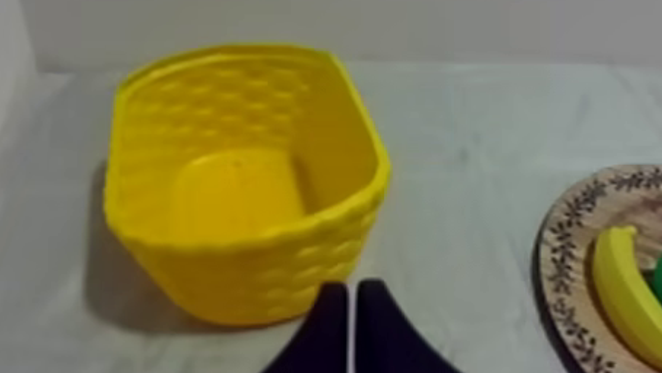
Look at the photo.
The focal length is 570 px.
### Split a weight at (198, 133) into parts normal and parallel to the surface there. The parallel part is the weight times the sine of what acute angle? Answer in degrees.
82

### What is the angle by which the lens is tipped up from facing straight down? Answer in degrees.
48

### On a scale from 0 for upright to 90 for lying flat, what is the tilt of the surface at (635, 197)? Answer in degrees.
80

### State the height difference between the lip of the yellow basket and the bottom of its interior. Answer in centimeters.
11

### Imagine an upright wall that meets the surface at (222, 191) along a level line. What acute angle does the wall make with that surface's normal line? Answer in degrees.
1

